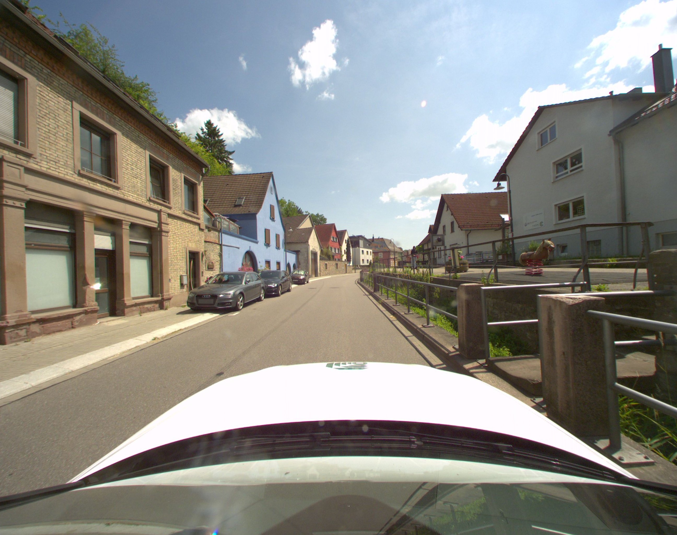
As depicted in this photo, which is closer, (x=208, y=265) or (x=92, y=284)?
(x=92, y=284)

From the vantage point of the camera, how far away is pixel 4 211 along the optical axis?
5.36 metres

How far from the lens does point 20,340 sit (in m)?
5.47

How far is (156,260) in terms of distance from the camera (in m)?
9.99

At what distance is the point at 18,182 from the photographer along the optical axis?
5.54 meters

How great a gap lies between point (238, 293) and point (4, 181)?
588cm

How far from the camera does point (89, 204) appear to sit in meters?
7.26

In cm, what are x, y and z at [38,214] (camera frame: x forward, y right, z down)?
(624, -751, -124)

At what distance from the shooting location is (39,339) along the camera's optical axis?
575cm

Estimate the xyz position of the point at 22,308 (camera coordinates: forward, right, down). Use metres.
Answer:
(5.57, -7.06, 0.93)

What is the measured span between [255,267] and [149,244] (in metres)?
12.5

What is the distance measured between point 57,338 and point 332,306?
7.59 meters

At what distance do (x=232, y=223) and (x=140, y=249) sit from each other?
8.72m

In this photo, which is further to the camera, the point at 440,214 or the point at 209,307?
the point at 440,214

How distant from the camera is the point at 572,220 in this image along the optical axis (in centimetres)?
1502

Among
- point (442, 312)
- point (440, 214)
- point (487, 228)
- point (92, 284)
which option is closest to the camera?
point (442, 312)

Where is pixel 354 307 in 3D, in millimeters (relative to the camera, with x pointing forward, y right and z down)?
(9981, 442, 1614)

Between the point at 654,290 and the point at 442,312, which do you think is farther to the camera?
the point at 442,312

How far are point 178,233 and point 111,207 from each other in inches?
128

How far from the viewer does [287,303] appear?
11216mm

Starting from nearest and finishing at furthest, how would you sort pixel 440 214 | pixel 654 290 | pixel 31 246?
pixel 654 290 → pixel 31 246 → pixel 440 214

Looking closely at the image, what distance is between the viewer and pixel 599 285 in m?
3.87

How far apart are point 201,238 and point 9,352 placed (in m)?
8.84
